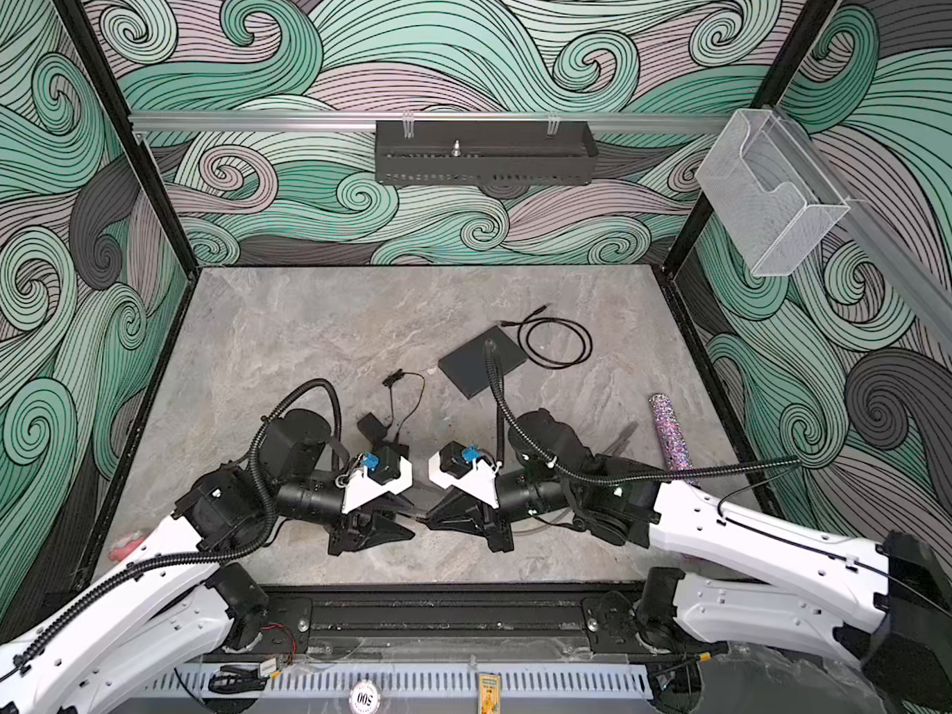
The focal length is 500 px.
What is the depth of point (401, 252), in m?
1.256
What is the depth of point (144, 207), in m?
1.081
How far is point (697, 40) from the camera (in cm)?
88.8
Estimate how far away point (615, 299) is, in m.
1.193
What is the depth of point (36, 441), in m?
0.768
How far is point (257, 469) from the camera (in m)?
0.550
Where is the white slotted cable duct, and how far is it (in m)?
(615, 677), 0.712 m
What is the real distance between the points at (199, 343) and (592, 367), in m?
0.845
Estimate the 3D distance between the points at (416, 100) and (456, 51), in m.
0.117
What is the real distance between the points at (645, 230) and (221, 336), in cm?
102.6
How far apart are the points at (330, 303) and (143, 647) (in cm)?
75.5
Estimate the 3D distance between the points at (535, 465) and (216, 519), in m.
0.340
